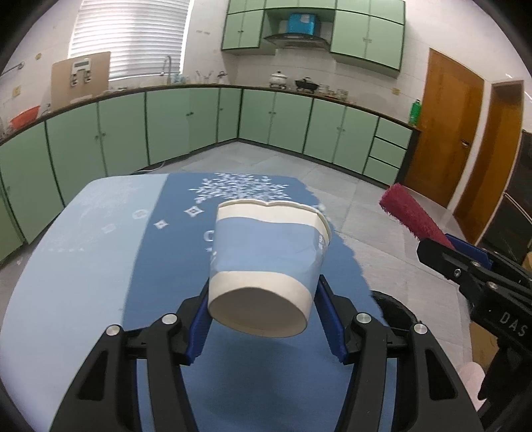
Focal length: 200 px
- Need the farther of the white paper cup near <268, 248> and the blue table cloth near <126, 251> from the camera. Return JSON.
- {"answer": "blue table cloth"}
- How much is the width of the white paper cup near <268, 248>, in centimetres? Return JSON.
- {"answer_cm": 5.5}
